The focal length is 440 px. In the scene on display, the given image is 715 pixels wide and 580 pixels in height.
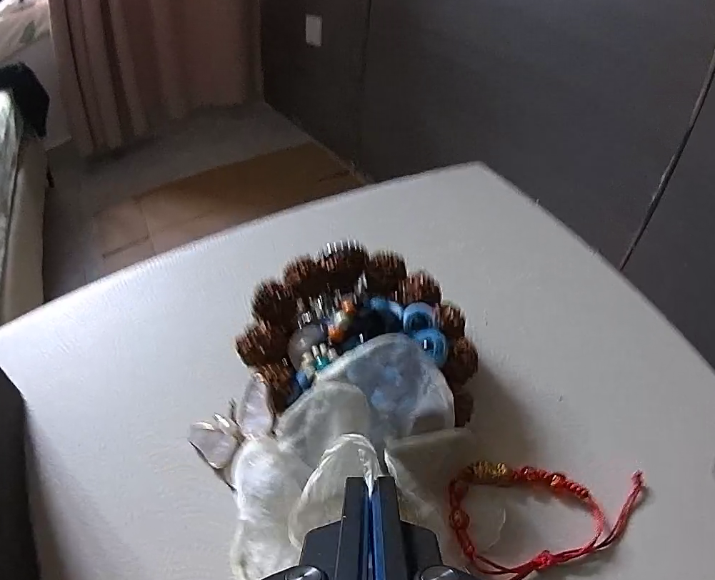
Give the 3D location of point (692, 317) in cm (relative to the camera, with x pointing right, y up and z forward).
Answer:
(46.3, -1.2, 48.2)

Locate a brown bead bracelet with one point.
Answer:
[384, 270]

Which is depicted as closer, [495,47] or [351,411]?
[351,411]

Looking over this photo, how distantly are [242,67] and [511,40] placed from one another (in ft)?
3.560

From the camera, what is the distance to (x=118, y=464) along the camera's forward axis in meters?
0.145

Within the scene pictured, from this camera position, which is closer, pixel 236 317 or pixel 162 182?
pixel 236 317

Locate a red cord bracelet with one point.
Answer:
[535, 516]

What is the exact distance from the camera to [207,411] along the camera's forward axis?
0.165m

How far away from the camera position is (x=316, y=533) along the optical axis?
90 mm

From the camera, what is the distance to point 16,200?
0.663 metres

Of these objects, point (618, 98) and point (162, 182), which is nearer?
point (618, 98)

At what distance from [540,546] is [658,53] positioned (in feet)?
1.940

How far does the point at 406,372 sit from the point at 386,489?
4.1 cm

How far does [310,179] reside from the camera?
3.824 feet

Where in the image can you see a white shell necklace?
[216, 441]

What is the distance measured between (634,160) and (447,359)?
0.538 m

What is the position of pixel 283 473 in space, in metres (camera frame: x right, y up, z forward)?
(-0.022, -0.054, 0.122)

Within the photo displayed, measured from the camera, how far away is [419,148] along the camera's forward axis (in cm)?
92.9

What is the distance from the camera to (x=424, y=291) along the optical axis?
177 mm

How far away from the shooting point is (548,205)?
26.54 inches
